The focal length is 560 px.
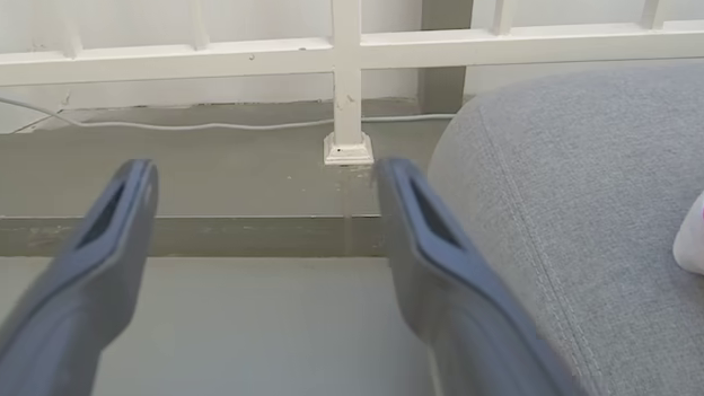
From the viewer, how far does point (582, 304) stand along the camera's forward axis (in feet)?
1.008

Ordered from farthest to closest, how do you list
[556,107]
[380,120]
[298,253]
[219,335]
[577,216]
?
[380,120]
[298,253]
[219,335]
[556,107]
[577,216]

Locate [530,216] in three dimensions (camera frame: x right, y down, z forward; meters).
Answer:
(0.106, 0.010, 0.364)

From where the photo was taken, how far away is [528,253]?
13.67 inches

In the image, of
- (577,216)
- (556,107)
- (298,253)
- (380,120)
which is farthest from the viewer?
(380,120)

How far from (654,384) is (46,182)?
0.790m

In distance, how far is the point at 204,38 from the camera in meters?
0.720

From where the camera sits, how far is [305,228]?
0.740 meters

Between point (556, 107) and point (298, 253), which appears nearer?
point (556, 107)

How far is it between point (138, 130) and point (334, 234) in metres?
0.408

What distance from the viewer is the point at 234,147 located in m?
0.862

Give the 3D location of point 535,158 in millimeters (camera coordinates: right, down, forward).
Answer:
(120, -28, 397)

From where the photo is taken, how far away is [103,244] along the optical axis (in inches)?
3.16

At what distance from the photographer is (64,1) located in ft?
2.215

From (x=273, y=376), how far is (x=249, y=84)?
1.787 feet

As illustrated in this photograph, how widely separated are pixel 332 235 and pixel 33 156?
1.699 feet

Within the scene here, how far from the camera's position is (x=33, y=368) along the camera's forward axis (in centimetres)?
6.2

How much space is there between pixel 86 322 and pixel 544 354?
59mm

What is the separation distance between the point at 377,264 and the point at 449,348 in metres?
0.686

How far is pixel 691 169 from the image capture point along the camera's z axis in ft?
1.157

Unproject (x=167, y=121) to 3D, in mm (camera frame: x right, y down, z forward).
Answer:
(-323, -132, 931)

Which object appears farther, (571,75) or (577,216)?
(571,75)

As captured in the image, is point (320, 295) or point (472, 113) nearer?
point (472, 113)
